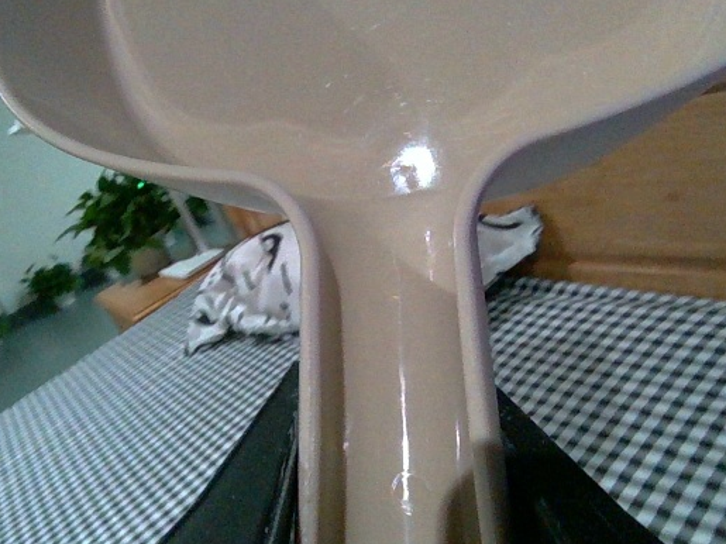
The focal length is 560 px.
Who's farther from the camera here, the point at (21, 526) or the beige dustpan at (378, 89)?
The point at (21, 526)

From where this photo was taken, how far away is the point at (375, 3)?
Roughly 17.2 centimetres

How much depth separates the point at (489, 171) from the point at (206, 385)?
Roughly 80.4 centimetres

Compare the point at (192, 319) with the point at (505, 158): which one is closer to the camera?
The point at (505, 158)

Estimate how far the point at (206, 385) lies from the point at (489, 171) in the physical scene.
Roughly 87.2 centimetres

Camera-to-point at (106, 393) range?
Roughly 100.6 centimetres

